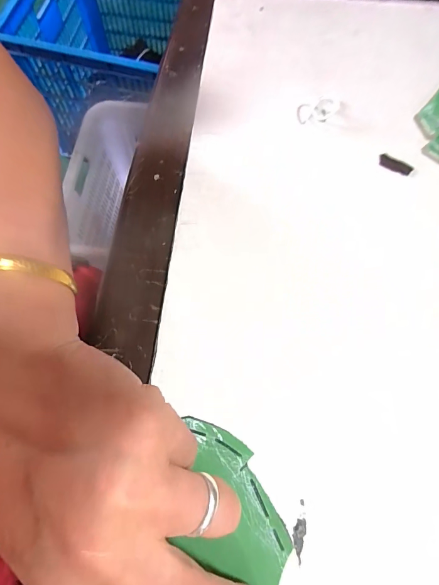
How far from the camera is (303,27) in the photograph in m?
0.31

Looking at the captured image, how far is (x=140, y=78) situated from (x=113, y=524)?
962 mm

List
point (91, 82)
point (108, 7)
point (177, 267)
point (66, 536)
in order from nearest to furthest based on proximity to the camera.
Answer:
point (66, 536) → point (177, 267) → point (91, 82) → point (108, 7)

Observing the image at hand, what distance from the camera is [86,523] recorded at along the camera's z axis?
0.382 ft

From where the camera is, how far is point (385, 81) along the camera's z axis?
0.29 metres

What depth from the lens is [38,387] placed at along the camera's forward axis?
0.14 metres

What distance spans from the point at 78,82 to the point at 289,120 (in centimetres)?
88.6

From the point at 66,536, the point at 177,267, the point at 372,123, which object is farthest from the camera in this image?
the point at 372,123

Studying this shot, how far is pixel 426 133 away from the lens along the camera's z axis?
0.877 feet

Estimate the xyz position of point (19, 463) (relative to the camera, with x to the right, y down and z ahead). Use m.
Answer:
(-0.068, 0.058, 0.124)

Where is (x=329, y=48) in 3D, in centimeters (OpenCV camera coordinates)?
(9.1, -20.2, 30.0)

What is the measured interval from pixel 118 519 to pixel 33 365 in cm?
6.3

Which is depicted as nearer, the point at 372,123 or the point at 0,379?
the point at 0,379

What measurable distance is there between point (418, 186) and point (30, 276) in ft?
0.83

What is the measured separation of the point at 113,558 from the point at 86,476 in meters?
0.03

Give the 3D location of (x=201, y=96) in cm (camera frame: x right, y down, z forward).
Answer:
(-1.4, -15.4, 28.4)

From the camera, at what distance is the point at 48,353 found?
0.14 m

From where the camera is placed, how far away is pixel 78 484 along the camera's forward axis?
4.65 inches

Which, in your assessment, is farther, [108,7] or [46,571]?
[108,7]

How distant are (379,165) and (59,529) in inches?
10.89

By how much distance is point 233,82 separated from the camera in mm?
289

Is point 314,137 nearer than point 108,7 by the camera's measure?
Yes

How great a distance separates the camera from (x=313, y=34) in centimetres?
30.6
